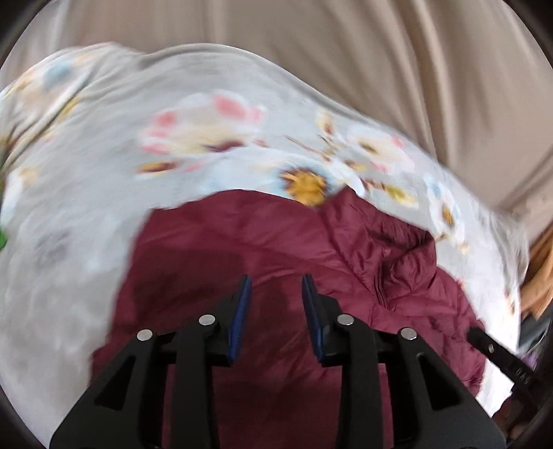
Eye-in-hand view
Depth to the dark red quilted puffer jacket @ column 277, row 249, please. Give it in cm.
20.1

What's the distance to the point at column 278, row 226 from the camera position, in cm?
21.2

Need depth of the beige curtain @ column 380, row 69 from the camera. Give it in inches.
11.1

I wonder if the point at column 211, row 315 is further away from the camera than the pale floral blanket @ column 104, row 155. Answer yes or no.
no

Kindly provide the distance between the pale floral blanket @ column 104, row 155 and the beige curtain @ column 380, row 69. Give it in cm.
48.8

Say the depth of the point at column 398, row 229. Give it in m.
0.274

